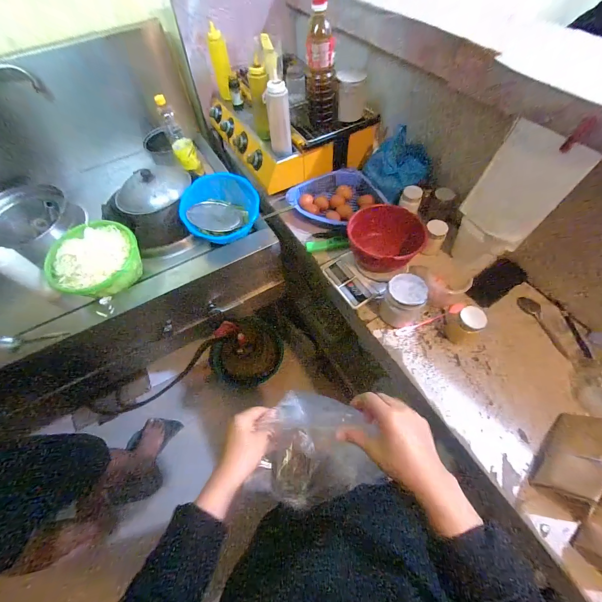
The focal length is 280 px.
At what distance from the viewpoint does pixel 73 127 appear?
0.989 metres

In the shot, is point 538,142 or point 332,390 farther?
point 332,390

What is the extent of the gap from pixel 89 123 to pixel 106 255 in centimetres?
61.6

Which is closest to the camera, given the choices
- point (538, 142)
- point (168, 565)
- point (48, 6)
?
point (168, 565)

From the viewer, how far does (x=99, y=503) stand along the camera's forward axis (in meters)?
1.006

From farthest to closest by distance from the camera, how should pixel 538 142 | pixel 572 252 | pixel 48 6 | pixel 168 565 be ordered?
pixel 48 6
pixel 572 252
pixel 538 142
pixel 168 565

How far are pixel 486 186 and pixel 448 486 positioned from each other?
1.991 feet

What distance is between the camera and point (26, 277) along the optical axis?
73.4 cm

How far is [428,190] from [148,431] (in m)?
1.414

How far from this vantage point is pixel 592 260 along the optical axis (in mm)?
617

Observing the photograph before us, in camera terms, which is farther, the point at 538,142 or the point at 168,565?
the point at 538,142

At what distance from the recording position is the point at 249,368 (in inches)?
52.58

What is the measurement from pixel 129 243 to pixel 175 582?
2.457 ft

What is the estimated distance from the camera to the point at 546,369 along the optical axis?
625 millimetres

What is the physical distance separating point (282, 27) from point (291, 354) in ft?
4.081

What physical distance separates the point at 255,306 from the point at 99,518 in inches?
37.35

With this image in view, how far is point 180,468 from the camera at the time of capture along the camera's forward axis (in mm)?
1274

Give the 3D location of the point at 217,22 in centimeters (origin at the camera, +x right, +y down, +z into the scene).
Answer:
(-27.3, -91.3, 92.0)

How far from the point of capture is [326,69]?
714 mm

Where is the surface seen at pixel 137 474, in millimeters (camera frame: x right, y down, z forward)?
(-662, 701, 1136)

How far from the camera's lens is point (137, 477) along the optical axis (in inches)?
44.62

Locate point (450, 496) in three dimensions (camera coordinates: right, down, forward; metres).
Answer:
(0.167, 0.219, 0.315)
